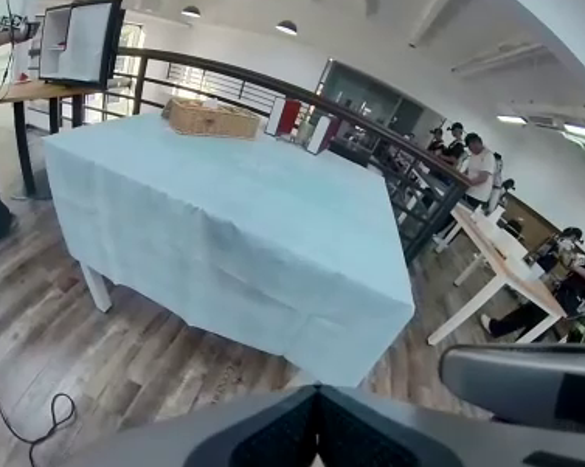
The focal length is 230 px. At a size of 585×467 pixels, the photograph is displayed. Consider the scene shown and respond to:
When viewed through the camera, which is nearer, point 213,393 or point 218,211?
point 218,211

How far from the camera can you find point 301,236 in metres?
0.456

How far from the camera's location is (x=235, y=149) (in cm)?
74.9

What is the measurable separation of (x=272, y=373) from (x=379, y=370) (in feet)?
2.106

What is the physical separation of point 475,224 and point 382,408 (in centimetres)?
210.8

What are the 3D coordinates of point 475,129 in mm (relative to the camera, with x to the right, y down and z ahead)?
(4573, -2878, 4884)

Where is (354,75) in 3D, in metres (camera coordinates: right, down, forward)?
(1.523, -4.237, 5.627)

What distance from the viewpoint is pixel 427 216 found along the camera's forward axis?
1597 millimetres

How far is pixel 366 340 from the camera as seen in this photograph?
0.453 metres

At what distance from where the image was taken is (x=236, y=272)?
46.3 centimetres

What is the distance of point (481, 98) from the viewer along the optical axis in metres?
4.507

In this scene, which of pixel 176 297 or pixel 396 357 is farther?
pixel 396 357

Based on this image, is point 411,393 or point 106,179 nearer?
point 106,179

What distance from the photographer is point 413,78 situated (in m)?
5.113

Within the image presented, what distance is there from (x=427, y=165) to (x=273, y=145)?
105.9 cm

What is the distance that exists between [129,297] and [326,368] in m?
0.965

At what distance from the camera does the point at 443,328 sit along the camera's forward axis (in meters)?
1.300

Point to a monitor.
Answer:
(78, 42)
